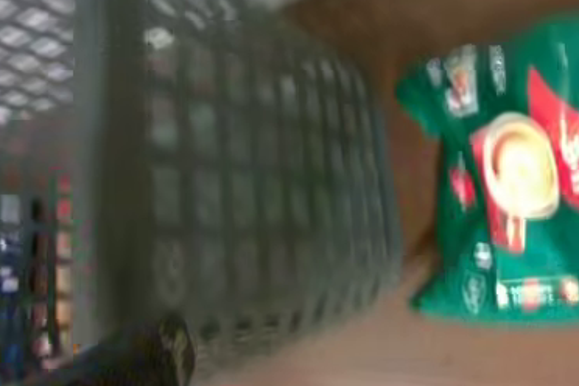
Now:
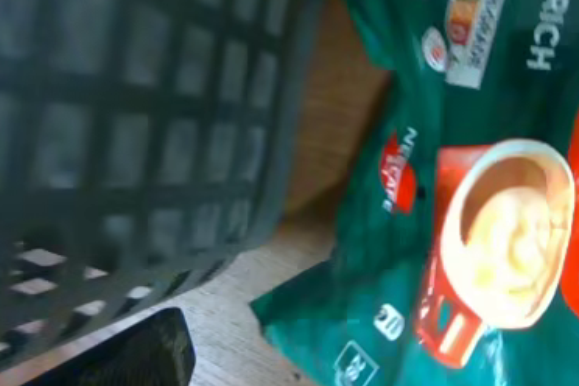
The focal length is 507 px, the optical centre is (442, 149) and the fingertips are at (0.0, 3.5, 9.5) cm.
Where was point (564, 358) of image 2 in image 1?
[578, 228]
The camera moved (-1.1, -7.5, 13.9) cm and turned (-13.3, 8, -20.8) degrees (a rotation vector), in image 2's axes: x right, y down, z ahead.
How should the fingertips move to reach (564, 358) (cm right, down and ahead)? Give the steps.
In image 1: (578, 228)
Lens distortion: small
Without the rotation = (578, 228) rotated by (13.3, -8, 20.8) degrees = (490, 140)
Shift in y = 140 - 358 = -218 px
Pixels from centre = 140 - 149 = -9 px
Depth = (focal length · move down - pixels from centre · move ahead) / shift = (507 · (-7.5) - (-9) · 13.9) / (-218) = (-3802.5 - (-125.1)) / (-218) = -3677.4 / (-218) = 16.9 cm
Right of the camera = (x - centre x) · depth / focal length = (564 - 442) · 16.9 / 507 = 4.1 cm
Down from the camera = (y - centre y) · depth / focal length = (358 - 149) · 16.9 / 507 = 7.0 cm
Offset = (right, down, depth) - fingertips = (4.1, 7.0, 16.9) - (0.0, 3.5, 9.5) = (4.1, 3.5, 7.4) cm
Between the fingers? no
